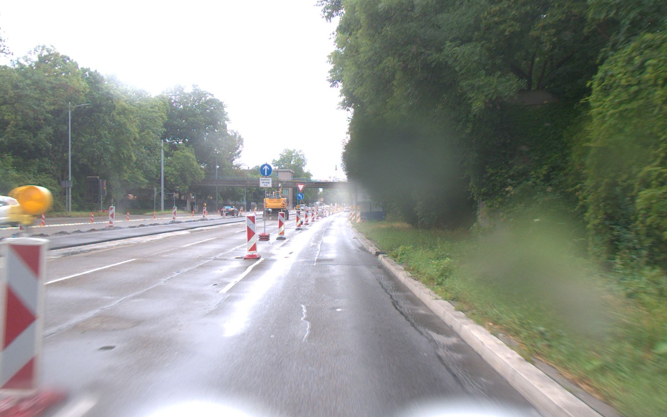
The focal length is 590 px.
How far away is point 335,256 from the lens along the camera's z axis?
18.6m

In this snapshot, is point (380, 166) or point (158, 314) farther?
point (380, 166)

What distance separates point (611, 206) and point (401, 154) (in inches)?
643

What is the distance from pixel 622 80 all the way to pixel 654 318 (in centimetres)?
651

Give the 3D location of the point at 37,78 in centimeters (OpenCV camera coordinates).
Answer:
(-2115, -885, 4241)

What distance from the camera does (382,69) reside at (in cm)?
1702

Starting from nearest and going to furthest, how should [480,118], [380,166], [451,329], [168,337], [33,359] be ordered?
[33,359]
[168,337]
[451,329]
[480,118]
[380,166]

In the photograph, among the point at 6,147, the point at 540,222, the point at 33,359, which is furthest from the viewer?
the point at 6,147

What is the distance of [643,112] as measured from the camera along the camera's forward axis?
1005 cm

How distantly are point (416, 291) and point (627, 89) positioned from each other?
508 centimetres

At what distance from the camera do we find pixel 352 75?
653 inches

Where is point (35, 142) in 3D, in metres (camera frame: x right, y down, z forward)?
(-26.55, -5.63, 52.81)

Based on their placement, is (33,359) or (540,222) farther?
(540,222)

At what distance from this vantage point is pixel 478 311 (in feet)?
25.7

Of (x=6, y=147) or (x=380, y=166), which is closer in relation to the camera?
(x=380, y=166)

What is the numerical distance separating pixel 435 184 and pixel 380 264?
277 inches

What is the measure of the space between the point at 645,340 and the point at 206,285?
8007mm

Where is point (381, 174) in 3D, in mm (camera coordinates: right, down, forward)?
(2238, -1537, 27815)

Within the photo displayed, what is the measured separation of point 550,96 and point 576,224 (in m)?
3.82

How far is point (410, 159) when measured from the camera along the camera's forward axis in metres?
26.2

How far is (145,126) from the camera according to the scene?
7350cm

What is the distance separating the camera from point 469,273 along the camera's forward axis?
1088 centimetres

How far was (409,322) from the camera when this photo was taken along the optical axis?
789cm
